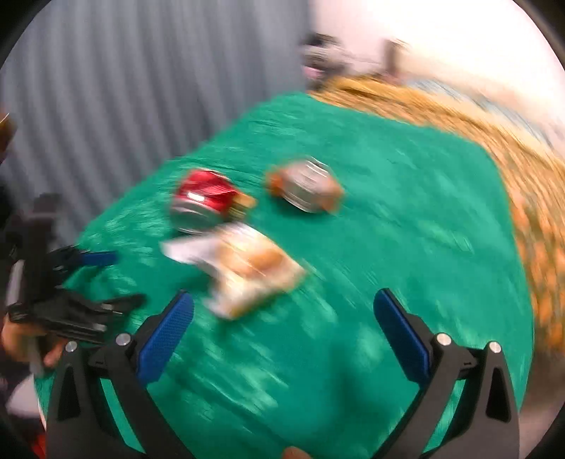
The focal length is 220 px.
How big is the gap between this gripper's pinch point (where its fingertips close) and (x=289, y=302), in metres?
0.042

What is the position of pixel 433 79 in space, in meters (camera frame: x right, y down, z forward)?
(1.258, -1.290, 1.118)

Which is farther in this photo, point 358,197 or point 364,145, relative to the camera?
point 364,145

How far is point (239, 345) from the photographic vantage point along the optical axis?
14.4cm

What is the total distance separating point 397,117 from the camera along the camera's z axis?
51.5cm

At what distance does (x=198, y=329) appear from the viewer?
0.154 m

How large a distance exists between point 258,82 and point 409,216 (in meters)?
1.580

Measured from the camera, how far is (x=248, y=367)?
0.427 ft

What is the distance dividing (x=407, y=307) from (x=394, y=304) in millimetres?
79

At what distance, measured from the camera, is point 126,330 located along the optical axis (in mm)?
151

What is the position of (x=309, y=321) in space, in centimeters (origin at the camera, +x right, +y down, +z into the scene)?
(2.0, 6.6, 15.3)

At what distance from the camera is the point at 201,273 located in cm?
19.7

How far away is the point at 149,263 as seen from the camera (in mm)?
213

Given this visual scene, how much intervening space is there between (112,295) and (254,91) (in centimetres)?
160.7

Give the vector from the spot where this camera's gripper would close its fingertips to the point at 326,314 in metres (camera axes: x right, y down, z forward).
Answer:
(0.032, 0.025, 0.026)

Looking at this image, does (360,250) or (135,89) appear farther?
(135,89)

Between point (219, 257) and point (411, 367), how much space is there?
5.10 inches

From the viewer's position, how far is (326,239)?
0.693 ft

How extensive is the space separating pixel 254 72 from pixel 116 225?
4.955 feet

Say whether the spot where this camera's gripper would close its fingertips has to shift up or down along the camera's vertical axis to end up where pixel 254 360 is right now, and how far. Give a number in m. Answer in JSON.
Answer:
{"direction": "down", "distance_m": 0.053}

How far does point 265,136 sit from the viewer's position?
0.445 metres

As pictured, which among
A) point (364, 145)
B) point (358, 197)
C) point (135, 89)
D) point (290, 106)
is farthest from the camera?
point (135, 89)

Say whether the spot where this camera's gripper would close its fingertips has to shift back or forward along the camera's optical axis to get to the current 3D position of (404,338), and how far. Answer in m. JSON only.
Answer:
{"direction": "back", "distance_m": 0.056}

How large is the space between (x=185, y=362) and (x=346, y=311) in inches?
5.17

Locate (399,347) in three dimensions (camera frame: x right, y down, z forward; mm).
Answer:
(51, 50, 75)

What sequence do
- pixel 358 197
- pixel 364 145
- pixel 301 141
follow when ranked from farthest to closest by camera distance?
pixel 301 141, pixel 364 145, pixel 358 197

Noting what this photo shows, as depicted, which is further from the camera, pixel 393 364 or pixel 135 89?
pixel 135 89
